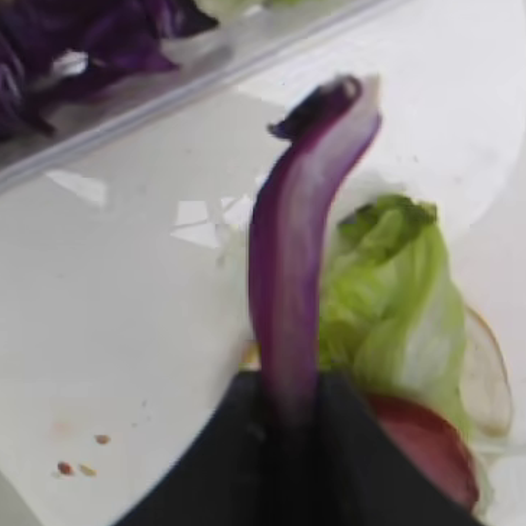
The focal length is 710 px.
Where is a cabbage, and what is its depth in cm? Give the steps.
Pixel: (392, 307)
Edge pixels: (387, 195), (394, 395)
Size in the image = √((394 − 387)² + (395 − 195)²) = 200 px
True size ≈ 5.6 cm
Depth = focal length × true size ÷ size in the image = 710 × 5.6 ÷ 200 = 19.9 cm
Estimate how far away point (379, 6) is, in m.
0.193
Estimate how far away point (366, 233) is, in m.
0.198
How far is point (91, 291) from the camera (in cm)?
20.8
